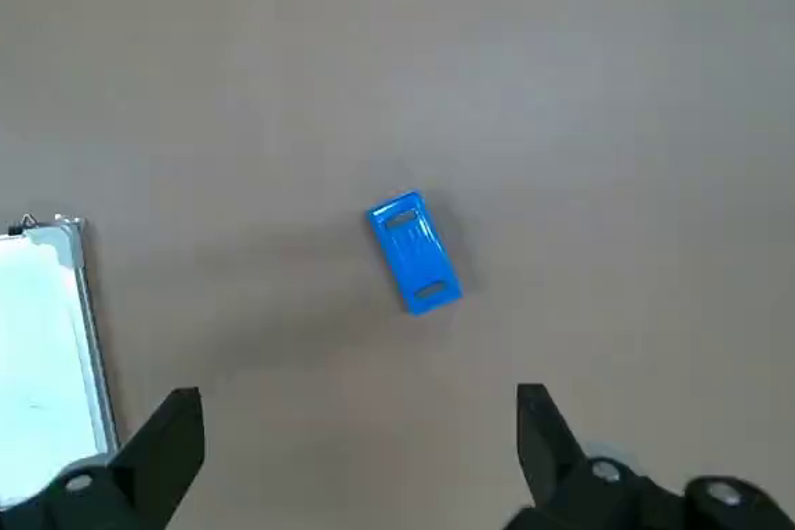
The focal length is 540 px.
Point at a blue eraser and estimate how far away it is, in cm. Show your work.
Location: (417, 260)
Opposite edges: (391, 200), (438, 305)
Size in pixels = √((438 - 391)² + (305 - 200)²) = 115 px
Actual size ≈ 10.6 cm
Depth = focal length · actual size / size in pixels = 540 · 10.6 / 115 = 49.8 cm
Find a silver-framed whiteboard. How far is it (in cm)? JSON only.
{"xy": [31, 413], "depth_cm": 54.4}
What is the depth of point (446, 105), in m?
0.514
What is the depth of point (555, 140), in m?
0.510
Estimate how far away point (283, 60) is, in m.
0.520
